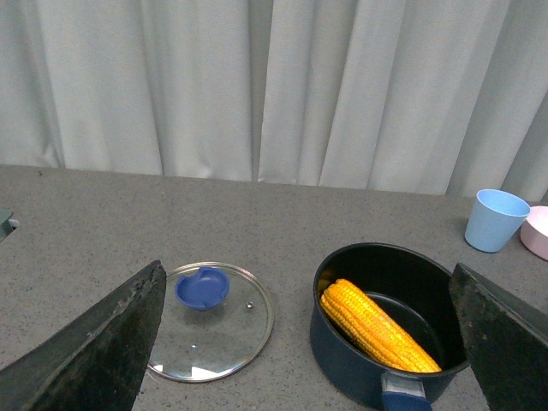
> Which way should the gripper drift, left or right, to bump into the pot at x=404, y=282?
Right
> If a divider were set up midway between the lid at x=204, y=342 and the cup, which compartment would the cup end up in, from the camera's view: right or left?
Right
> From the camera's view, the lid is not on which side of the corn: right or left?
Right
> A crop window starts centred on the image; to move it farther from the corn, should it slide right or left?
Left
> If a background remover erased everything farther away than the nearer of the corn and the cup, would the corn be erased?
No
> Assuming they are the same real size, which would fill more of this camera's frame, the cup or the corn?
The corn
